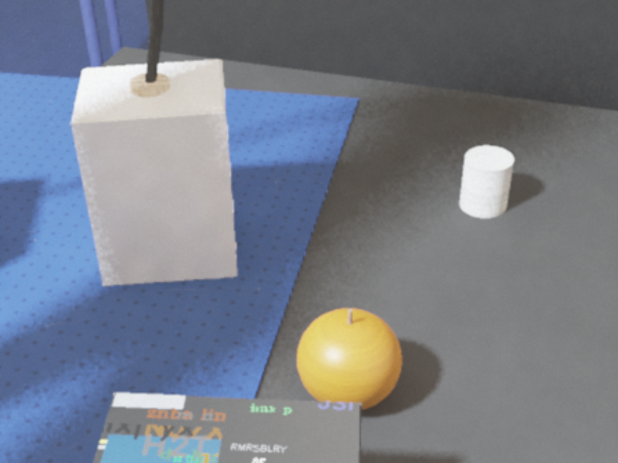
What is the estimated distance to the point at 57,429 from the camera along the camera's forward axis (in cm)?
53.3

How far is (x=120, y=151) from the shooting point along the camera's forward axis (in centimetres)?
58.1

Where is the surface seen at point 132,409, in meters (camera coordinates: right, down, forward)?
(-0.088, 0.088, 0.438)

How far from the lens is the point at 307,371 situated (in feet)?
1.726

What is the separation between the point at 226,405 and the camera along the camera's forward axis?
0.440 m

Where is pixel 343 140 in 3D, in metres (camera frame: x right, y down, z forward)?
(0.030, -0.080, 0.809)

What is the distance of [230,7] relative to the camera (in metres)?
1.009

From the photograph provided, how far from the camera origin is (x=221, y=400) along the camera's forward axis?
44.4 centimetres

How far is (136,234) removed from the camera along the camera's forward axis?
2.032ft

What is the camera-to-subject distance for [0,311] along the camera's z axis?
0.623 m

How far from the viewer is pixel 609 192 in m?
0.740
